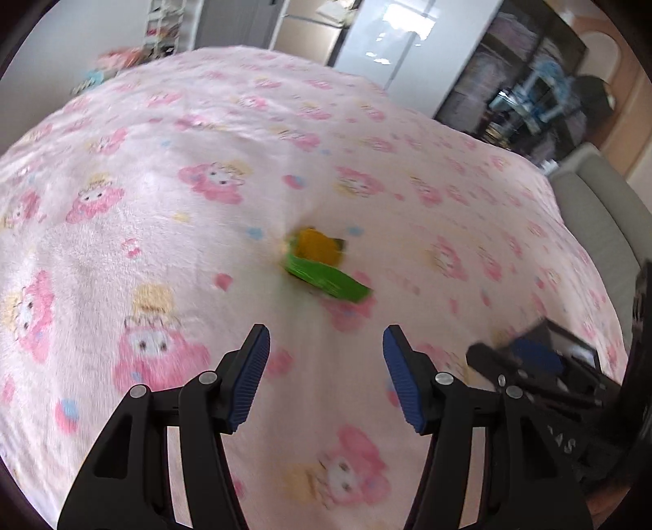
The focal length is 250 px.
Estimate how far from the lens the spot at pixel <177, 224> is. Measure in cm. 22 cm
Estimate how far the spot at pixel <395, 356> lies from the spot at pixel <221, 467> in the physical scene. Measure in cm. 8 cm
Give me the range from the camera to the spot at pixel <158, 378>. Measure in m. 0.15 m
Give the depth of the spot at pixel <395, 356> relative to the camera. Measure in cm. 10 cm
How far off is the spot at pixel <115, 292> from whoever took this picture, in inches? 6 in
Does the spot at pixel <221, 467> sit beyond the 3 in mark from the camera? Nope
